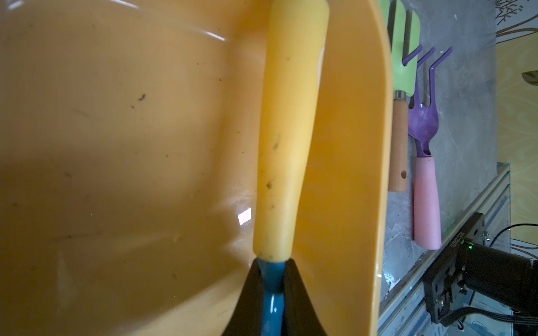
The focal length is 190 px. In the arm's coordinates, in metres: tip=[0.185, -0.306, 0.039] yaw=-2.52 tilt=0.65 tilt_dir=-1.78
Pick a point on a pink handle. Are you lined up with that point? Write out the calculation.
Pink handle: at (426, 212)
Going straight down, the gripper lands at: (245, 241)
Error right in the image: about 0.220 m
Error up in the image: about -0.012 m (measured in the arm's xy plane; from this camera angle, the point appears above the landing spot)
Image right, in the arm's axes = (cos(yaw), sin(yaw)) = (cos(-2.52), sin(-2.52)) = (-0.813, -0.582)
Image up, in the arm's axes = (-sin(yaw), cos(yaw)) = (0.582, -0.813)
Move = error right * image right + error up * image up = 0.220 * (-0.813, -0.582) + (-0.012) * (0.582, -0.813) = (-0.186, -0.118) m
Target = tip + move = (0.185, -0.306) + (-0.186, -0.118) = (-0.001, -0.424) m
Distance to move = sqrt((-0.186)^2 + (-0.118)^2) = 0.220 m
Lined up (within 0.02 m)? 0.220 >= 0.02, so no
